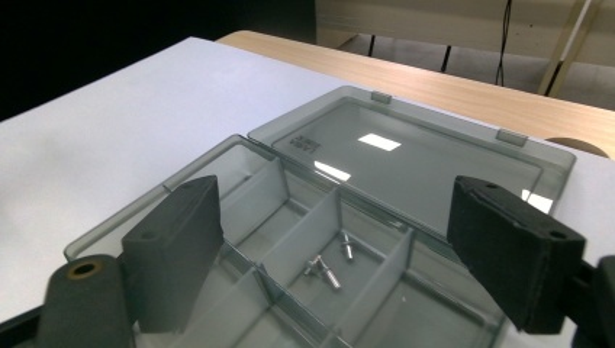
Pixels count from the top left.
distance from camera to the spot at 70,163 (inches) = 12.3
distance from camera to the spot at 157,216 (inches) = 3.0
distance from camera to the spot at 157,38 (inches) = 31.3
